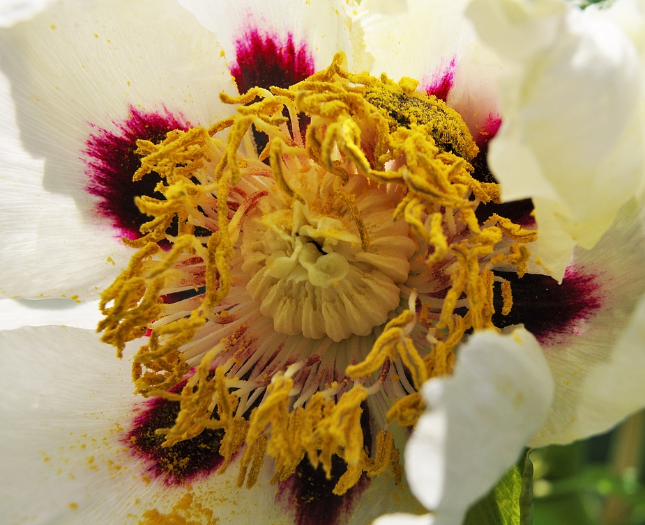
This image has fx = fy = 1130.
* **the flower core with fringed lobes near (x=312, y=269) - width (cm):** 6.2
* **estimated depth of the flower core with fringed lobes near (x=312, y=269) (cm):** 16.0
